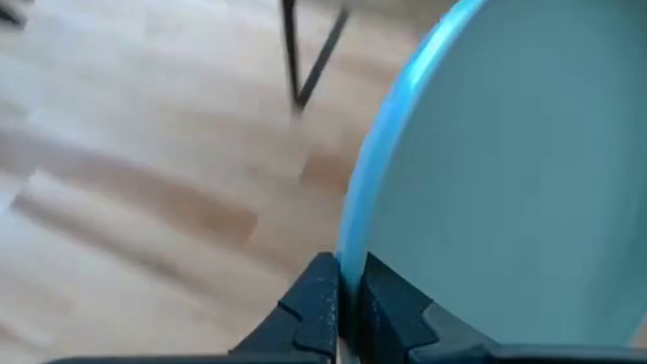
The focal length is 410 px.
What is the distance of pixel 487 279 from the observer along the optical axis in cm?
15.3

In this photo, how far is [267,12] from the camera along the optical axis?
47.5 centimetres

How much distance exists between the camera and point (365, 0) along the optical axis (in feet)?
1.572

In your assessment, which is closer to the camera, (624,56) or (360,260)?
(360,260)

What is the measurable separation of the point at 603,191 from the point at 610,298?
5.2 cm

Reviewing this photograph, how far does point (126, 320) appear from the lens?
0.337 metres

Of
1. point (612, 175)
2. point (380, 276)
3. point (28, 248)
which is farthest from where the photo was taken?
point (28, 248)

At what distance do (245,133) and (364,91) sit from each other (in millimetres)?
129

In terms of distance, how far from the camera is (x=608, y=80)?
0.161m

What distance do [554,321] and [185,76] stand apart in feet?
1.320

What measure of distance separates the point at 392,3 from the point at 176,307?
39.5 centimetres

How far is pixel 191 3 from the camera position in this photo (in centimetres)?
48.3

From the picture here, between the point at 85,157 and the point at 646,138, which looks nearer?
the point at 646,138

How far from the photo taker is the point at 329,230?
0.368m

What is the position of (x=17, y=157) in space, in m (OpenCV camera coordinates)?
(-0.313, -0.025, 0.403)

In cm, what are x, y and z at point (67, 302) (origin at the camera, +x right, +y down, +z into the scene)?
(-22.5, 10.6, 34.3)

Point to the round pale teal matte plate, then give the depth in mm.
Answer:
[538, 176], 156 mm

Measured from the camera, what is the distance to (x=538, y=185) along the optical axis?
157mm
